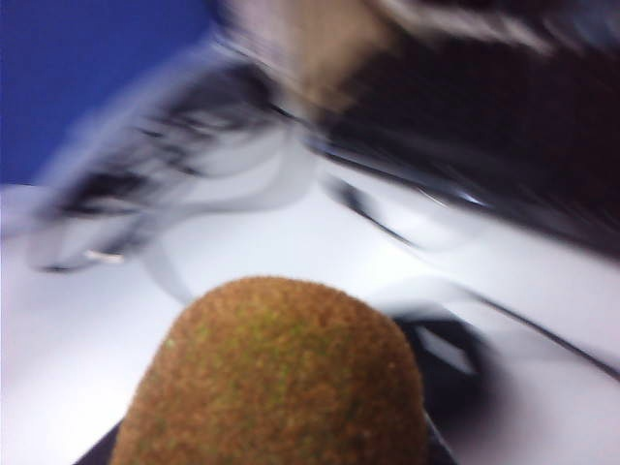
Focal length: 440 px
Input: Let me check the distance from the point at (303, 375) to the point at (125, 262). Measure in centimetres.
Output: 31.6 centimetres.
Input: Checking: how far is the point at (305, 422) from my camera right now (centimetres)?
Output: 6.0 centimetres.
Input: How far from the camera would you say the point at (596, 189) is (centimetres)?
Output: 20.9 centimetres.
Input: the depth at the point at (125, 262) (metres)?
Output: 0.344 metres.
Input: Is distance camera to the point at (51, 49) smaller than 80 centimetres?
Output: Yes.
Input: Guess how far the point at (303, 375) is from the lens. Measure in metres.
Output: 0.063 metres.
